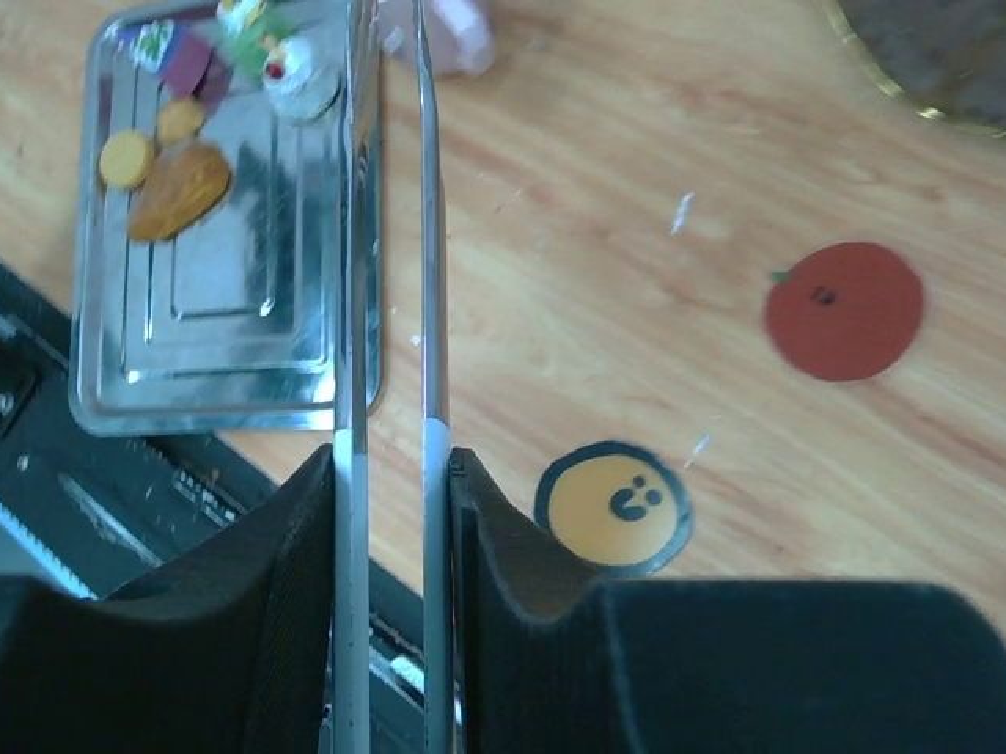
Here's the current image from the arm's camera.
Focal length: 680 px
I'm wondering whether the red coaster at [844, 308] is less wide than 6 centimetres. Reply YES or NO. NO
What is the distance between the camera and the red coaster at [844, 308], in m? 0.385 metres
